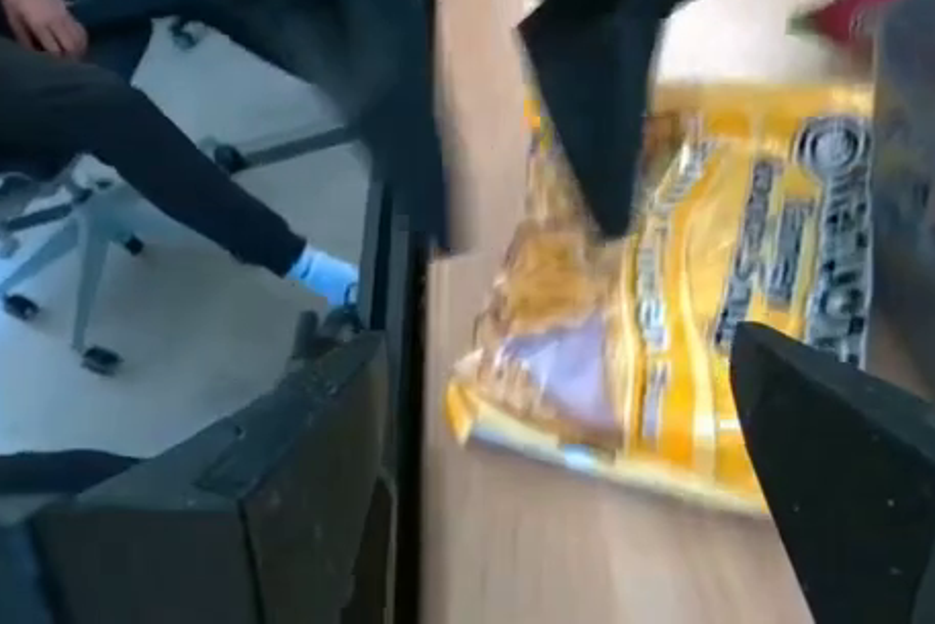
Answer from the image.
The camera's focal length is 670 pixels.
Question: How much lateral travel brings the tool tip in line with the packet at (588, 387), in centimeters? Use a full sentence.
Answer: To line the gripper up with the packet at (588, 387), it needs to move 1.4 cm to the right.

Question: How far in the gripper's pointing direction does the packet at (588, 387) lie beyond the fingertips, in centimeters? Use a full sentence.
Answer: Looking down the gripper's axis, the fingertips are behind the packet at (588, 387) by 5.5 cm.

